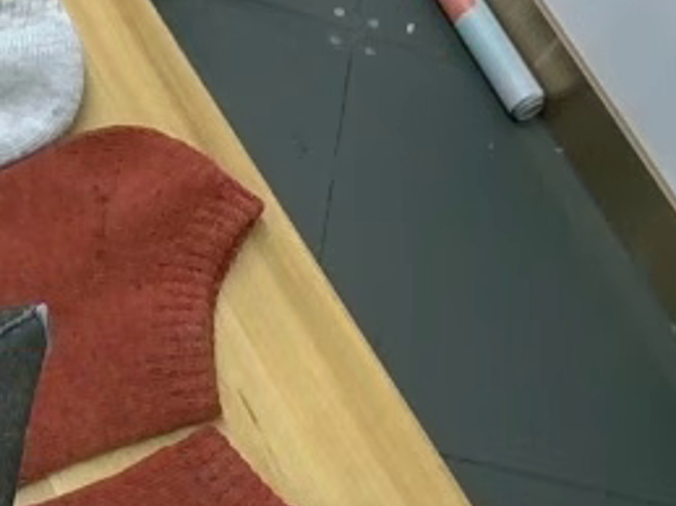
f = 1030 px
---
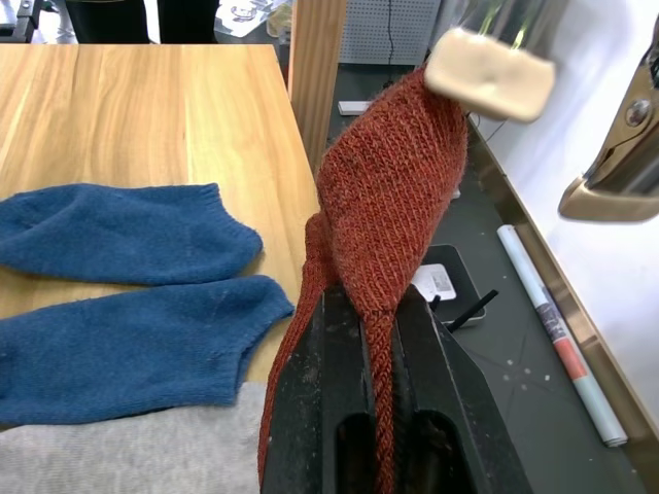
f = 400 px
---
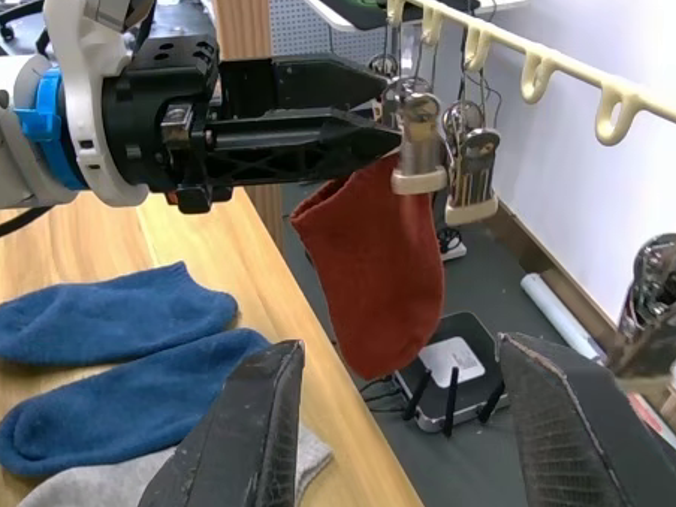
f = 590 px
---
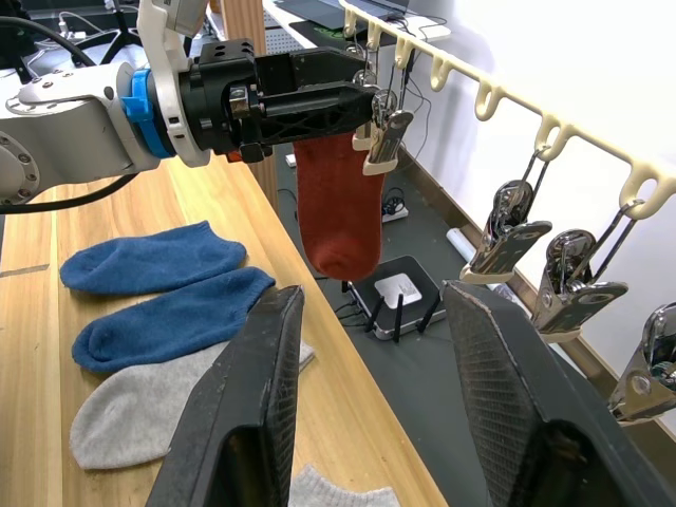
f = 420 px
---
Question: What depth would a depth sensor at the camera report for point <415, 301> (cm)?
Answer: 128.9 cm

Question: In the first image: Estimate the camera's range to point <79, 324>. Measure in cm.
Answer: 30.4 cm

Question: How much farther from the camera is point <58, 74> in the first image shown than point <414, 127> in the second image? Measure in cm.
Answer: 27.3 cm

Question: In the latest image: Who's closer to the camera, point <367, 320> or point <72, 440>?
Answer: point <72, 440>

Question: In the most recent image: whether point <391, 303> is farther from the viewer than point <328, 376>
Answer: yes

